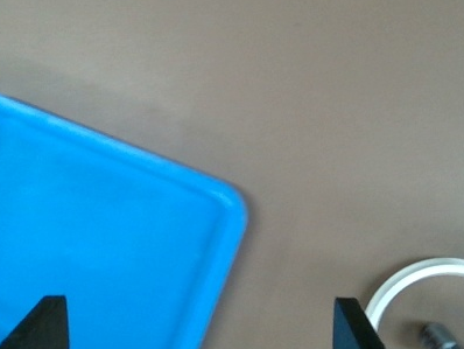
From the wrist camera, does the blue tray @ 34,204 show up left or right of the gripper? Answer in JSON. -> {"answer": "left"}
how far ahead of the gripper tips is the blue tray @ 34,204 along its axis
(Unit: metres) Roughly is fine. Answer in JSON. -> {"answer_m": 0.32}
